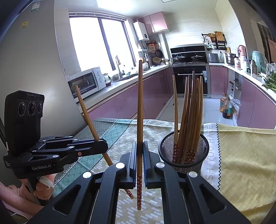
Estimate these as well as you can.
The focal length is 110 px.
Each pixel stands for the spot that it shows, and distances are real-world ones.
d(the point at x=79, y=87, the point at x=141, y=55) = 1.81 m
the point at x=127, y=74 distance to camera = 1.70 m
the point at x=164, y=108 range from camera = 1.96 m
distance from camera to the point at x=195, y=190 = 0.05 m
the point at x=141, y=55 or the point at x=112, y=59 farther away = the point at x=141, y=55
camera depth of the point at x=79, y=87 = 0.80 m
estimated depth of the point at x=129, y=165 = 0.08 m
